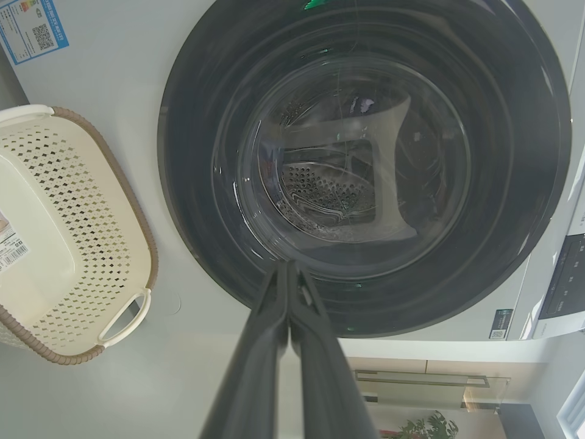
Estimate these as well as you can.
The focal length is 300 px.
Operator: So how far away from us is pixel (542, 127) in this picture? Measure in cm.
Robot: 29.8cm.
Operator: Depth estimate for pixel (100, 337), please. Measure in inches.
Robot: 14.5in.
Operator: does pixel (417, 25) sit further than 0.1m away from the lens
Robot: Yes.
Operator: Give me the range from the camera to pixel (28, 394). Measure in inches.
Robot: 15.3in.
